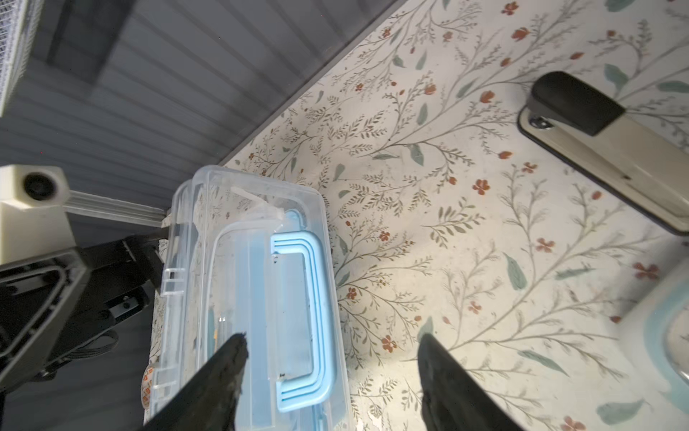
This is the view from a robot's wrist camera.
Prompt: Taking depth into account, what's the distance between the surface at (280, 143) and the surface at (341, 288)?
[A] 6.4 inches [B] 12.6 inches [C] 3.3 inches [D] 1.7 inches
Response: [B] 12.6 inches

Prompt: How far from the camera would you say the surface at (341, 288) is?
[A] 9.7 inches [B] 14.1 inches [C] 6.7 inches [D] 4.6 inches
Response: [B] 14.1 inches

Prompt: Can you tell me whether the surface at (50, 142) or the surface at (465, 107) is closer to the camera?
[A] the surface at (465, 107) [B] the surface at (50, 142)
Response: [A] the surface at (465, 107)

Prompt: From where this photo was taken, how far away is the surface at (256, 122)?
[A] 51.3 inches [B] 24.2 inches [C] 35.2 inches
Response: [B] 24.2 inches

Prompt: How far back from the lens is the surface at (177, 20)?
[A] 22.3 inches [B] 7.7 inches [C] 15.6 inches [D] 11.0 inches
Response: [C] 15.6 inches

Prompt: Estimate the true distance between the surface at (325, 131) and the surface at (50, 142).
[A] 15.4 inches [B] 24.7 inches
Response: [B] 24.7 inches

Prompt: am i right that the surface at (325, 131) is further from camera than the surface at (280, 143)
[A] No [B] Yes
Response: [A] No

